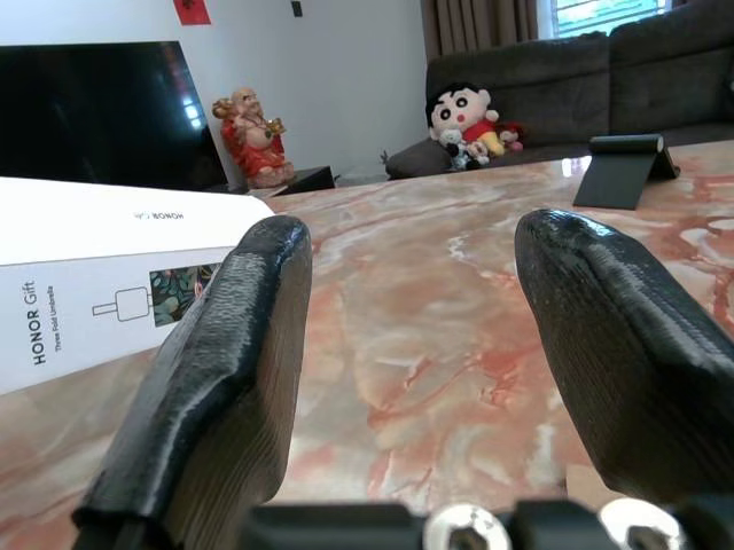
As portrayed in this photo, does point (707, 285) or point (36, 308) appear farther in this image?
point (707, 285)

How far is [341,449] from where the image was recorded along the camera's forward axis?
24.9 centimetres

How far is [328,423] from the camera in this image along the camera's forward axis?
271 millimetres

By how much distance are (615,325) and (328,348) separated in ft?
0.972

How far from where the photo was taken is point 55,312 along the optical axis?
22.8cm

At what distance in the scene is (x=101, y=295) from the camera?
0.247m

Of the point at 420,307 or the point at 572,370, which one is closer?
the point at 572,370

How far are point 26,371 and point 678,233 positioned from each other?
46.9 cm

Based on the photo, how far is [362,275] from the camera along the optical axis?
0.459m

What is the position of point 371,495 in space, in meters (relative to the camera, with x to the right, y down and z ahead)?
(0.004, 0.106, 0.218)

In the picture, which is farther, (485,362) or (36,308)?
(485,362)

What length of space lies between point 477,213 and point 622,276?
499mm

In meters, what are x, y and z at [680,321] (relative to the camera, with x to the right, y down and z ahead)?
(0.040, 0.006, 0.057)

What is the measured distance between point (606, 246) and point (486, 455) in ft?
0.588

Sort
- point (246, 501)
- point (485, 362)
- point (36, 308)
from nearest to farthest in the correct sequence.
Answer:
point (246, 501), point (36, 308), point (485, 362)

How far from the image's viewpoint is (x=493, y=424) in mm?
240

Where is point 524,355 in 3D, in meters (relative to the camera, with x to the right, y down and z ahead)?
(0.100, 0.053, 0.287)

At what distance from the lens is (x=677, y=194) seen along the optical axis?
18.26 inches

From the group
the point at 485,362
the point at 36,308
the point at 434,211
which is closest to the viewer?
the point at 36,308

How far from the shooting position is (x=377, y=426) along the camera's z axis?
0.259 metres

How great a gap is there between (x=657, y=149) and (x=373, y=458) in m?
0.429

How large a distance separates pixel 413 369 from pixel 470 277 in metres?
0.132

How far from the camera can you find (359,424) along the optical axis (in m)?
0.264
